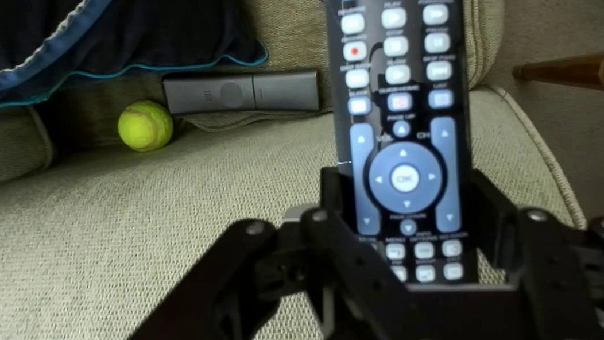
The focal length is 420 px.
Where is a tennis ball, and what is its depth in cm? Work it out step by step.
Position in the image: (146, 126)
Edges: (120, 138), (169, 114)
Size in pixels = √((169 − 120)² + (138 − 114)²) = 55 px
Physical size ≈ 6.4 cm
Depth = focal length × physical size ÷ size in pixels = 420 × 6.4 ÷ 55 = 48.9 cm
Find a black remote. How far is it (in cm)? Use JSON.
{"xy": [398, 73], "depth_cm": 14.9}
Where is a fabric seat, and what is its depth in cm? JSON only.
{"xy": [100, 228], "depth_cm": 34.0}
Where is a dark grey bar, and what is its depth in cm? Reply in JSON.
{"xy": [240, 92], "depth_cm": 51.2}
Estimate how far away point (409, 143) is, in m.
0.151
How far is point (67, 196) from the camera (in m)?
0.384
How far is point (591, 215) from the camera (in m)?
0.921
